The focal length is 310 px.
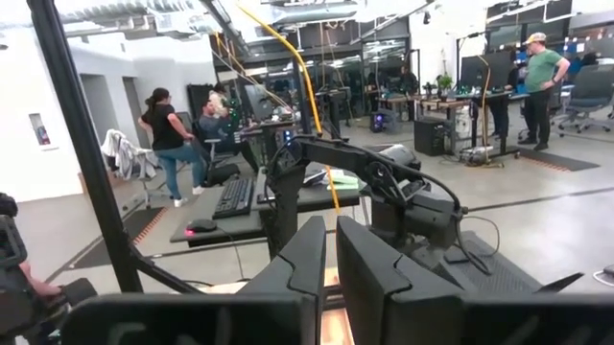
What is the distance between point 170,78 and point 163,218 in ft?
9.444

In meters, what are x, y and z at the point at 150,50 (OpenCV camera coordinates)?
(-2.714, -2.189, 5.435)

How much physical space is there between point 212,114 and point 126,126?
6.948 feet

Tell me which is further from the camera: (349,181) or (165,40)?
(165,40)

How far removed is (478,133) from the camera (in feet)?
15.932

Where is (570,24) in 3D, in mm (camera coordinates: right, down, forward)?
(4294, -2436, 5002)

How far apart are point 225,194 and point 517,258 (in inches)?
86.36

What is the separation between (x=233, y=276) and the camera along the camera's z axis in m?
2.591

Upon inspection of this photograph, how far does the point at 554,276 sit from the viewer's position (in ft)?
6.794

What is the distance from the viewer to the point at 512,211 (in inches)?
118.46

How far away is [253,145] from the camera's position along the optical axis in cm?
413.8

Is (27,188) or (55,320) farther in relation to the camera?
(27,188)

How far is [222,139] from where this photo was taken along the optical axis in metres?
4.352

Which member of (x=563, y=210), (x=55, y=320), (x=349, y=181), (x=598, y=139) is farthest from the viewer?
(x=598, y=139)

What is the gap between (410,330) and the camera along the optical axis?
5.7 cm

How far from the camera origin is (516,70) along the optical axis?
14.420 feet

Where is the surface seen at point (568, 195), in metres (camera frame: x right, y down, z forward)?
(2.721, 0.207, 3.187)

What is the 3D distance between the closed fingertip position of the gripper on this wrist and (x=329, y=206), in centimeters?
109.4

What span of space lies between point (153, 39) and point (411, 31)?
14.960ft

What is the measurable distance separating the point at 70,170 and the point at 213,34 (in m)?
3.286

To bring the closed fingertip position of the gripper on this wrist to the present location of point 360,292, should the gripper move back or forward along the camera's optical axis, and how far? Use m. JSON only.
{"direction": "back", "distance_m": 0.024}

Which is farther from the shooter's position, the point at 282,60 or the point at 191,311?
the point at 282,60

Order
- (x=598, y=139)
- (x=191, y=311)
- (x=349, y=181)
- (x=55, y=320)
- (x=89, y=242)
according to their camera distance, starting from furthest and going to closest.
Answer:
(x=598, y=139) > (x=89, y=242) > (x=349, y=181) > (x=55, y=320) > (x=191, y=311)

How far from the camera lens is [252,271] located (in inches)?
103.36

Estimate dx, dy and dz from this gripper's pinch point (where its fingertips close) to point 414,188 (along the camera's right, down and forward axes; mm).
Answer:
(156, 2, 362)

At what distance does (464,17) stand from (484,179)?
306.6 centimetres

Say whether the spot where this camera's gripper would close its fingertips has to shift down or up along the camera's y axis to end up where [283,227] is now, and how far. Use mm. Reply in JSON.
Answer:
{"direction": "down", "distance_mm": 100}
